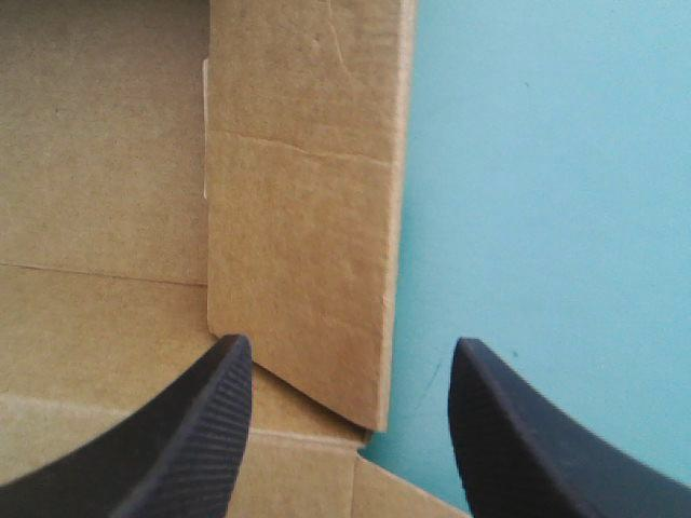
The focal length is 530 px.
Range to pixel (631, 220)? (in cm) 28.9 centimetres
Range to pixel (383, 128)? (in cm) 15.7 centimetres
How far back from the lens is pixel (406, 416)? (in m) 0.249 metres
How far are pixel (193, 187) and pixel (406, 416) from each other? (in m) 0.167 metres
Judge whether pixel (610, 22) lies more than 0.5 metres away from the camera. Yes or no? No
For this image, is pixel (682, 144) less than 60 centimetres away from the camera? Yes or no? Yes
